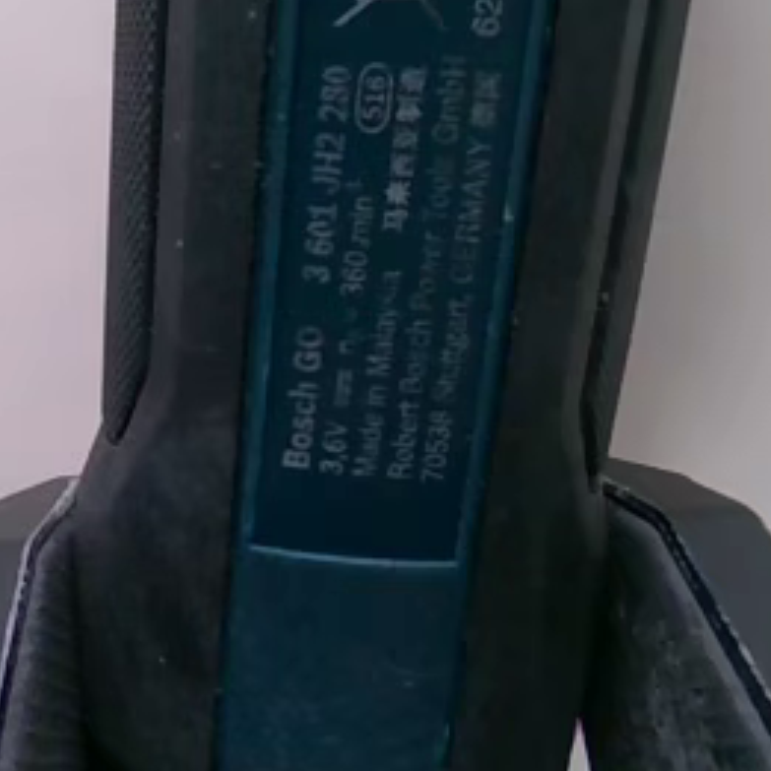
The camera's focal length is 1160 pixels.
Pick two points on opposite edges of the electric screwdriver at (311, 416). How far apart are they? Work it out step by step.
Physical size ≈ 3.1 cm
Edges: (104, 401), (605, 438)
Size in the image = sqrt((605 - 104)^2 + (438 - 401)^2) = 502 px
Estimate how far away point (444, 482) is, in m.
0.068
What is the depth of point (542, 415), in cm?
6.7
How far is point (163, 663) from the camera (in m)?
0.075
